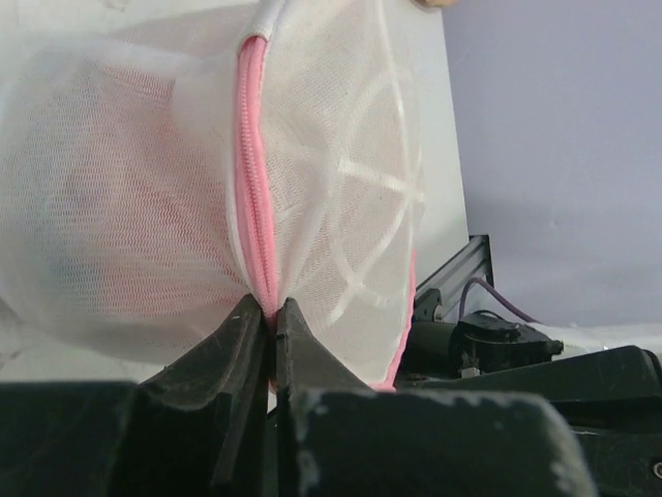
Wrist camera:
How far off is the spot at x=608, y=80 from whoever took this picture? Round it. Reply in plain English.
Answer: The distance from the camera to the spot at x=608, y=80 is 23 inches.
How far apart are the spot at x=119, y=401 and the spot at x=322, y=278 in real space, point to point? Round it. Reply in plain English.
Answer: The vector from the spot at x=119, y=401 to the spot at x=322, y=278 has a length of 5 inches.
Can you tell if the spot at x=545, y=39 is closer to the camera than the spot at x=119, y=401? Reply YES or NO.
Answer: NO
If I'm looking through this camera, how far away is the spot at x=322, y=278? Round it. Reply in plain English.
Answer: Looking through the camera, the spot at x=322, y=278 is about 7 inches away.
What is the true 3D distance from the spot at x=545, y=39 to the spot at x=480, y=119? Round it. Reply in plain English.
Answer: The spot at x=545, y=39 and the spot at x=480, y=119 are 5 inches apart.
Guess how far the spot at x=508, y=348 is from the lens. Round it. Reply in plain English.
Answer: The range from the camera to the spot at x=508, y=348 is 17 inches.
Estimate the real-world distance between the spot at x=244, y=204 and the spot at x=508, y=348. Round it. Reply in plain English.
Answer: distance from the spot at x=244, y=204 to the spot at x=508, y=348 is roughly 15 inches
